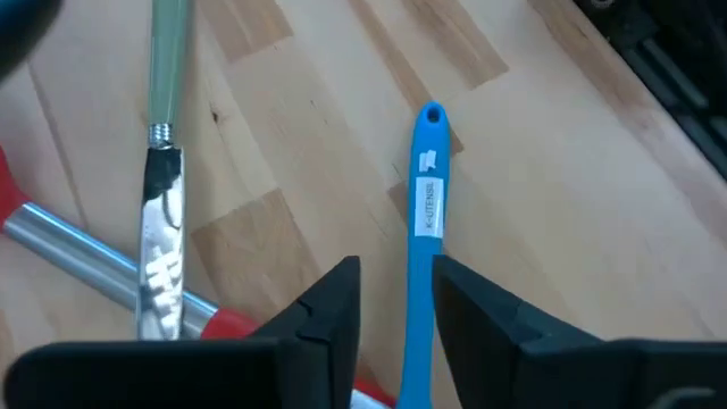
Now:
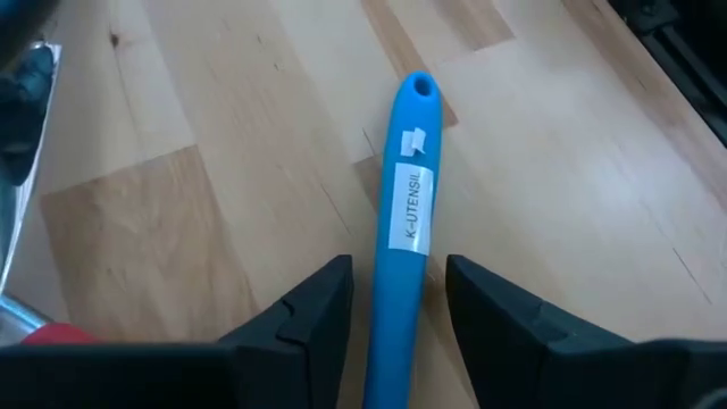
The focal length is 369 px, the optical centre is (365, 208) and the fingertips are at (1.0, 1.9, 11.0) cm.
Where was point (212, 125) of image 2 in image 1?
[288, 173]
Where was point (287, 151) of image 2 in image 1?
[341, 186]
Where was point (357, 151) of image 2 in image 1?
[389, 181]
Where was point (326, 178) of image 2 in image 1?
[370, 204]
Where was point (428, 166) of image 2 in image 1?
[439, 176]
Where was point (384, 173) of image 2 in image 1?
[409, 189]
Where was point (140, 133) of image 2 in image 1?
[242, 183]
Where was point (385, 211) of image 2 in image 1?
[411, 214]
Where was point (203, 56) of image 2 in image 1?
[275, 122]
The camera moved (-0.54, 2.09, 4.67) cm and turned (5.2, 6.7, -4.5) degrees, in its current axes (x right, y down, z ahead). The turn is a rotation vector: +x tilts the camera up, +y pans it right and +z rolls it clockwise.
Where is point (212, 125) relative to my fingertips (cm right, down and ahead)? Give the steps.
In image 1: (288, 173)
Lens distortion: small
Corrected for the turn = (288, 173) rotated by (-5.2, -6.7, 4.5) degrees = (244, 198)
Parallax in y = 198 - 125 = 73 px
Pixels from centre = 198 - 208 = -10 px
Depth = (focal length · move down - pixels from centre · move ahead) / parallax = (369 · 2.09 - (-10) · 4.67) / 73 = (771.21 - (-46.7)) / 73 = 817.91 / 73 = 11.2 cm
Right of the camera = (x - centre x) · depth / focal length = (212 - 365) · 11.2 / 369 = -4.6 cm
Down from the camera = (y - centre y) · depth / focal length = (125 - 208) · 11.2 / 369 = -2.5 cm
From the fingertips = (right, down, depth) - fingertips = (-4.6, -2.5, 11.2) - (1.0, 1.9, 11.0) = (-5.6, -4.4, 0.2) cm
Between the fingers? no
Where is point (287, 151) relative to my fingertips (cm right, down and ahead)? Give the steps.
In image 1: (341, 186)
Lens distortion: small
Corrected for the turn = (341, 186) rotated by (-5.2, -6.7, 4.5) degrees = (298, 216)
Parallax in y = 216 - 151 = 65 px
Pixels from centre = 216 - 208 = 8 px
Depth = (focal length · move down - pixels from centre · move ahead) / parallax = (369 · 2.09 - 8 · 4.67) / 65 = (771.21 - 37.36) / 65 = 733.85 / 65 = 11.3 cm
Right of the camera = (x - centre x) · depth / focal length = (287 - 365) · 11.3 / 369 = -2.4 cm
Down from the camera = (y - centre y) · depth / focal length = (151 - 208) · 11.3 / 369 = -1.7 cm
From the fingertips = (right, down, depth) - fingertips = (-2.4, -1.7, 11.3) - (1.0, 1.9, 11.0) = (-3.4, -3.6, 0.3) cm
Between the fingers? no
